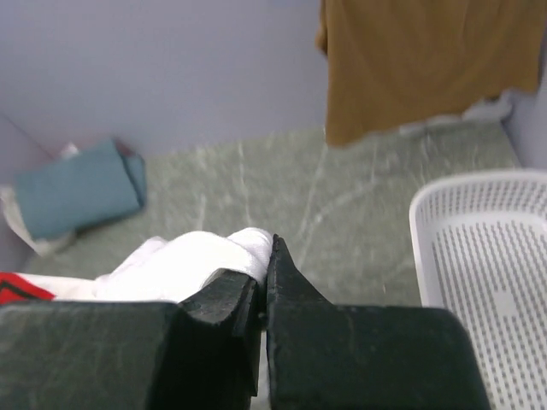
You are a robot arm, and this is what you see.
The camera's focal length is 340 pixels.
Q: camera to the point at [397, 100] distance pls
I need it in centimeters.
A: approximately 55.8 centimeters
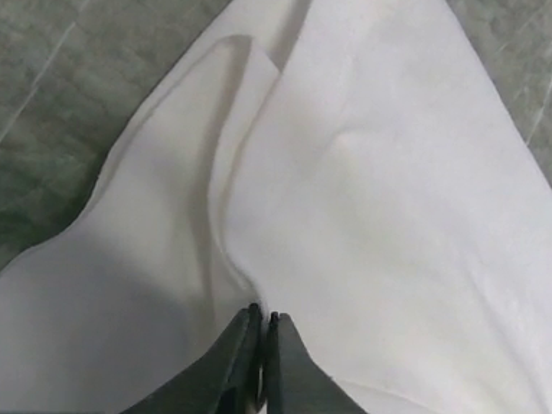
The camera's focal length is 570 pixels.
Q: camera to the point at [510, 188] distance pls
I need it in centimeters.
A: approximately 22.8 centimeters
